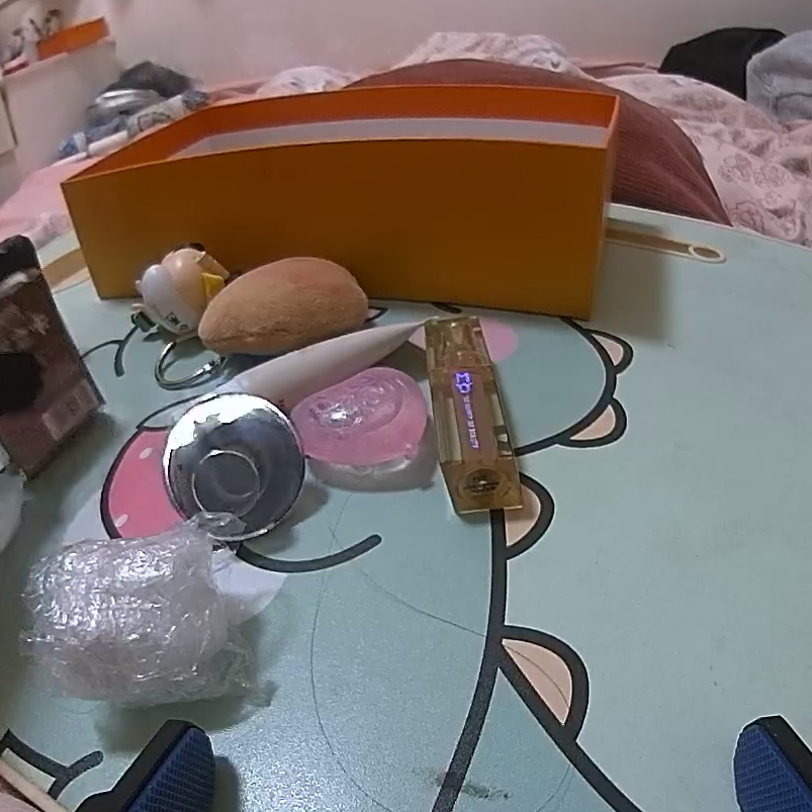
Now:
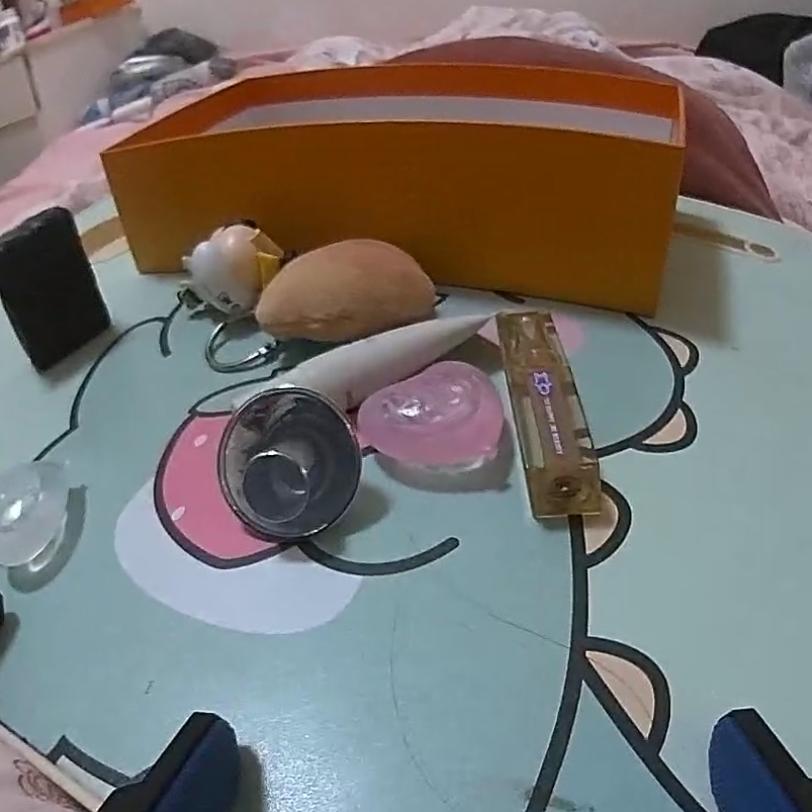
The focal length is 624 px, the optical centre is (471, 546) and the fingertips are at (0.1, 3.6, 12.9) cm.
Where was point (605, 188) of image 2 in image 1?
[531, 195]
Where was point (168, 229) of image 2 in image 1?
[124, 255]
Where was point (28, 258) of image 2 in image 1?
out of view
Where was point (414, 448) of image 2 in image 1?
[339, 450]
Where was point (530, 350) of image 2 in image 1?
[455, 353]
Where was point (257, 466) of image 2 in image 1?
[199, 475]
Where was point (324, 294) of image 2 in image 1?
[258, 309]
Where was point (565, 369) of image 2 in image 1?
[488, 369]
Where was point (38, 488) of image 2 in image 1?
out of view
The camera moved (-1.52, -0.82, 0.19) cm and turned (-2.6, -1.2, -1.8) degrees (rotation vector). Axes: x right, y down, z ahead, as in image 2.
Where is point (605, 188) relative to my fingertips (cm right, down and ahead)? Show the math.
Same point in image 1: (531, 195)
Lens distortion: too large to triangulate
Depth ≈ 17.1 cm
Right of the camera ≈ 4.2 cm
Down from the camera ≈ -11.3 cm
Offset = (right, down, depth) − fingertips = (4.2, -11.3, 17.1) − (0.1, 3.6, 12.9) = (4.1, -14.9, 4.2) cm
If I closed now, would that point be between the fingertips? no
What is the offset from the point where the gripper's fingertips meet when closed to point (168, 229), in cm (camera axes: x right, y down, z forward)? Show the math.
Same point in image 1: (124, 255)
Lens distortion: too large to triangulate
Depth ≈ 22.3 cm
Right of the camera ≈ -13.2 cm
Down from the camera ≈ -13.8 cm
Offset = (right, down, depth) − fingertips = (-13.2, -13.8, 22.3) − (0.1, 3.6, 12.9) = (-13.3, -17.4, 9.4) cm
If I closed now, would that point be between the fingertips? no
